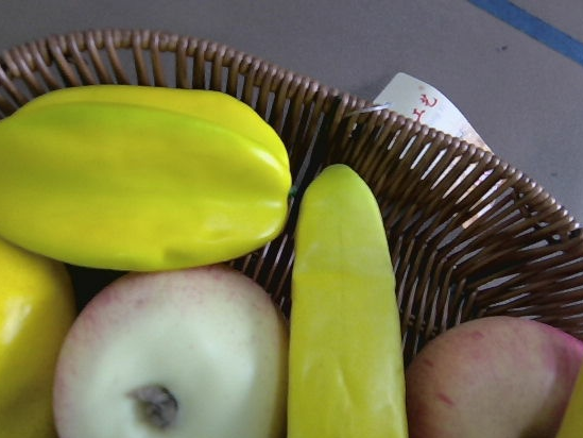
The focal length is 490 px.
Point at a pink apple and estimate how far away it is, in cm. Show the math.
Pixel: (170, 383)
Edge pixels: (55, 388), (285, 388)
Apparent span = 285 - 55 = 230 px
True span ≈ 6.6 cm
Depth = focal length × true span / apparent span = 490 × 6.6 / 230 = 14.1 cm
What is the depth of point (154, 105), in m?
0.149
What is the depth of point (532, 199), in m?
0.187
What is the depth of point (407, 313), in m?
0.216
